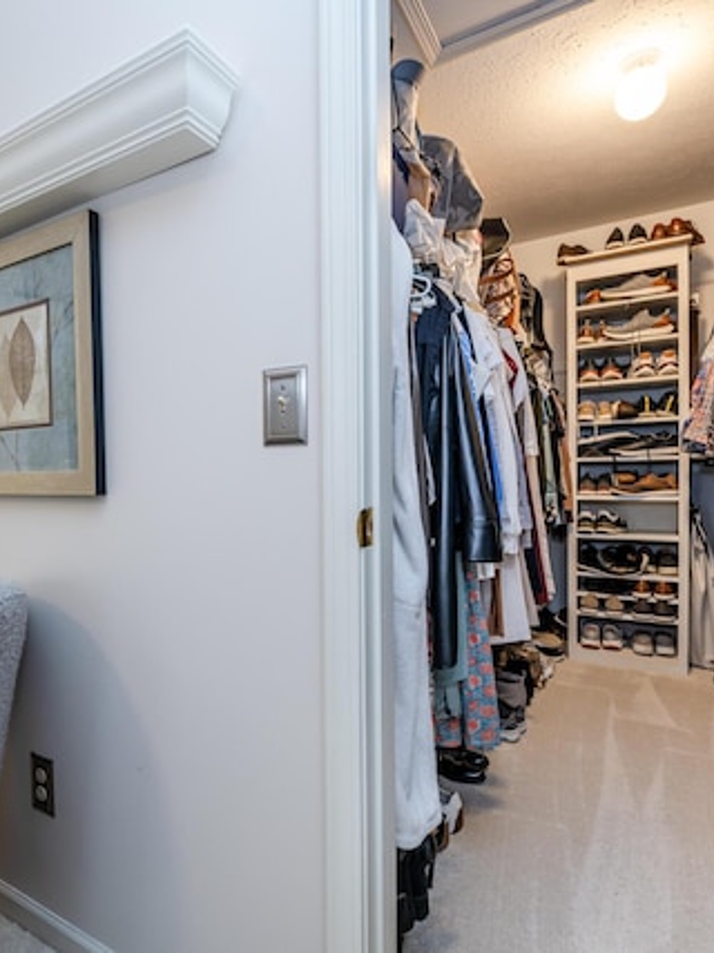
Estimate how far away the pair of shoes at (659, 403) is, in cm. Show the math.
Edges: (635, 407), (678, 402)
Real size across the line of sight: about 21.5 cm
Apparent size = sqrt((678 - 635)^2 + (407 - 402)^2) = 43 px
Focal length: about 580 px
Distance = focal length * real size / apparent size = 580 * 21.5 / 43 = 290.0 cm
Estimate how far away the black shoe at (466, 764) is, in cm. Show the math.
Edges: (437, 765), (488, 765)
Real size across the line of sight: about 16.8 cm
Apparent size = 488 - 437 = 51 px
Distance = focal length * real size / apparent size = 580 * 16.8 / 51 = 191.1 cm
